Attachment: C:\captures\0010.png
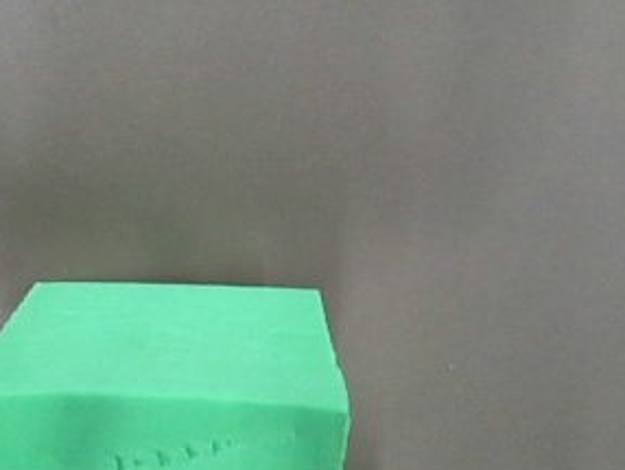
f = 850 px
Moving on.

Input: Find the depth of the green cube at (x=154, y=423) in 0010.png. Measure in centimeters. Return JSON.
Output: {"value_cm": 12.8}
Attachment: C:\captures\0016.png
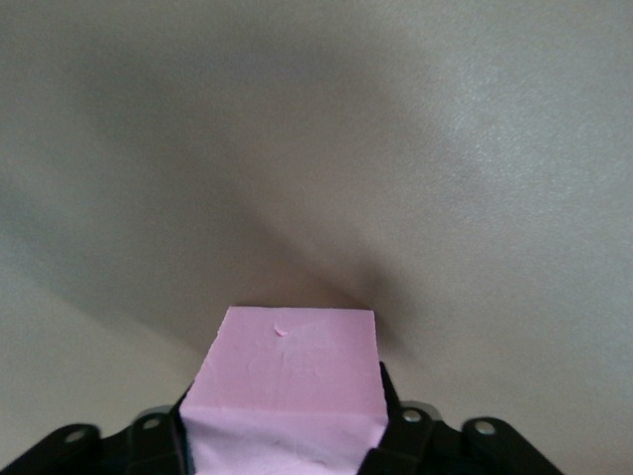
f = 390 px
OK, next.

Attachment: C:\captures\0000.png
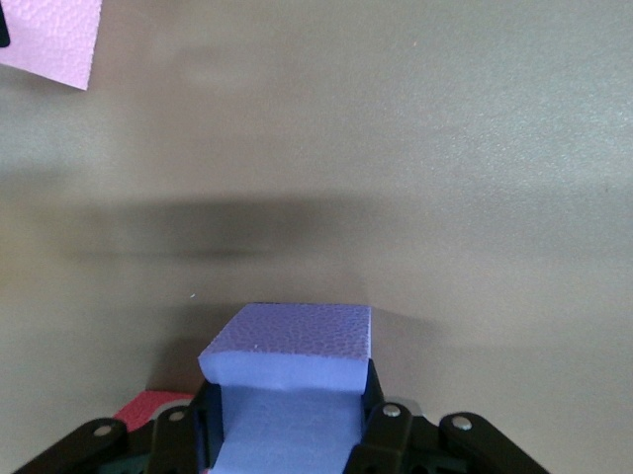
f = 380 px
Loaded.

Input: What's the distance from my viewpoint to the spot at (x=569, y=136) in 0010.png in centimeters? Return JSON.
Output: {"value_cm": 20.0}
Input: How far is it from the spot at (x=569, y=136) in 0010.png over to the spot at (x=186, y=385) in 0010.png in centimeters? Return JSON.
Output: {"value_cm": 11.3}
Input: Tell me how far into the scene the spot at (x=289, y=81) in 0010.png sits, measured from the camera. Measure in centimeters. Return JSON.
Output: {"value_cm": 18.2}
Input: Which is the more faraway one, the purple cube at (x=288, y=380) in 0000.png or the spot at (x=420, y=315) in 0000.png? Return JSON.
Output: {"value": "spot at (x=420, y=315) in 0000.png"}
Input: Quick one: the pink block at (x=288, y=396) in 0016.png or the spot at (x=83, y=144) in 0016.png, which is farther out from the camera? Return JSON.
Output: {"value": "spot at (x=83, y=144) in 0016.png"}
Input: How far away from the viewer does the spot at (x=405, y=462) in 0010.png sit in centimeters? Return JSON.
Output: {"value_cm": 21.2}
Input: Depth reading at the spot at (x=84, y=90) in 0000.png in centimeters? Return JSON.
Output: {"value_cm": 19.1}
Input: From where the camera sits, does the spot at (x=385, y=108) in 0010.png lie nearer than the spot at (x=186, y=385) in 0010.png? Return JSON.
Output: {"value": false}
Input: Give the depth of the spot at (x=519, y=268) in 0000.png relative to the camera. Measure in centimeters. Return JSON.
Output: {"value_cm": 16.6}
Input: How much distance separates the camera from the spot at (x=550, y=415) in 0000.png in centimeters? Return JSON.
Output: {"value_cm": 17.3}
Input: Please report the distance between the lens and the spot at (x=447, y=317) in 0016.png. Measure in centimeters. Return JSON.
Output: {"value_cm": 15.9}
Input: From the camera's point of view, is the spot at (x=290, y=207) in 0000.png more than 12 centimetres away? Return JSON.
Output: {"value": true}
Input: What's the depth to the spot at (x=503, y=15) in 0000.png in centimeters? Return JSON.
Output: {"value_cm": 15.3}
